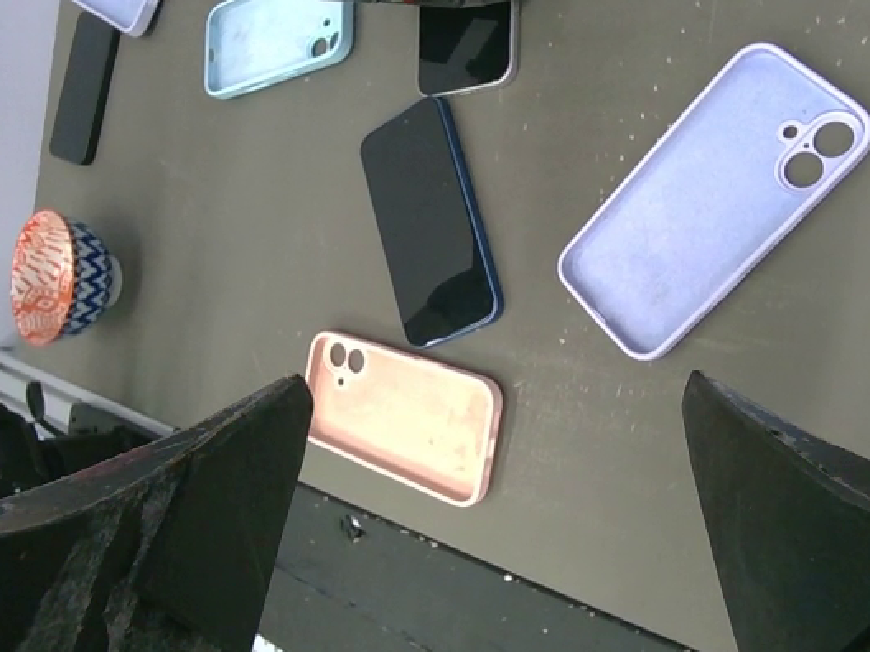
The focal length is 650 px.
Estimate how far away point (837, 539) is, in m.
0.081
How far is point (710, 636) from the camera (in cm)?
30.4
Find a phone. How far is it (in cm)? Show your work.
Pixel: (444, 280)
Endpoints: (402, 114), (458, 334)
Span in the image = sqrt((458 - 402)**2 + (334 - 114)**2) = 227 px
True span ~ 14.7 cm
Depth = focal length * true span / span in the image = 650 * 14.7 / 227 = 42.1 cm
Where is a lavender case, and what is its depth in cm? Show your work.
Pixel: (715, 196)
Endpoints: (591, 315), (825, 81)
Span in the image = sqrt((825 - 591)**2 + (315 - 81)**2) = 331 px
True span ~ 15.4 cm
Depth = focal length * true span / span in the image = 650 * 15.4 / 331 = 30.2 cm
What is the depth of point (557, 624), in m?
0.343
